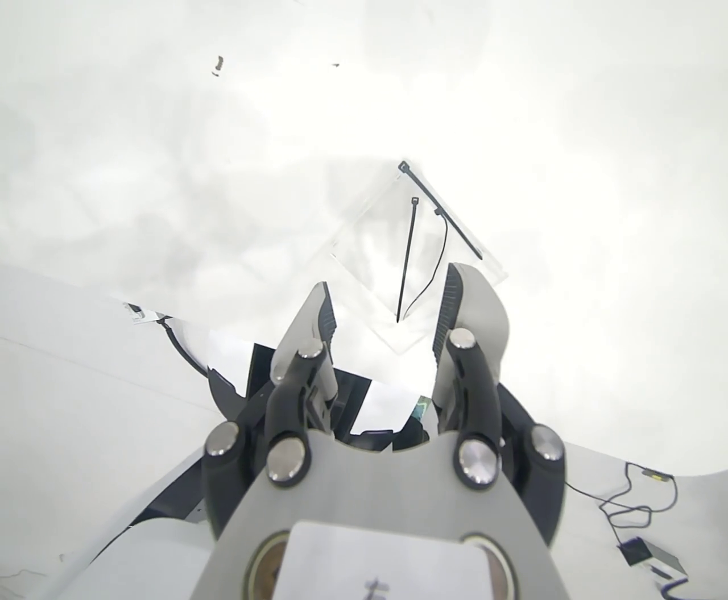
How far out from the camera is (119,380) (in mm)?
1196

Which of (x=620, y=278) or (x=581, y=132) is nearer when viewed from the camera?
(x=581, y=132)

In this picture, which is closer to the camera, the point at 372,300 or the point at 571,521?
the point at 372,300

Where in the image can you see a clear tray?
[365, 274]

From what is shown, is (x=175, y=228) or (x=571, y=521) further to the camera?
(x=571, y=521)

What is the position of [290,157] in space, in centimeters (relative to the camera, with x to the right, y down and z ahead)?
(-6.9, -8.8, 18.1)

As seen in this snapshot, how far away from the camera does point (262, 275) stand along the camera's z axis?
0.22 m

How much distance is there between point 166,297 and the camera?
0.23m

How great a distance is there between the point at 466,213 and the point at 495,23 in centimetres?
10.5

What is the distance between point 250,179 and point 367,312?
0.451 ft

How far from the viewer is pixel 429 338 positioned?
0.737ft

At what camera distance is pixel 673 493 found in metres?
1.14

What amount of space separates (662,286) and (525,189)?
128 mm

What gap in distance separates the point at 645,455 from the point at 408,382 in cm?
24.2

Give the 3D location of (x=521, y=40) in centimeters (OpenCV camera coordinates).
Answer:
(7.8, -13.7, 14.5)

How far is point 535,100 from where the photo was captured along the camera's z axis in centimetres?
15.4

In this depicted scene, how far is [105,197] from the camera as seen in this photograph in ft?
0.67

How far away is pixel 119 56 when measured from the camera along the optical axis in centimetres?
16.8
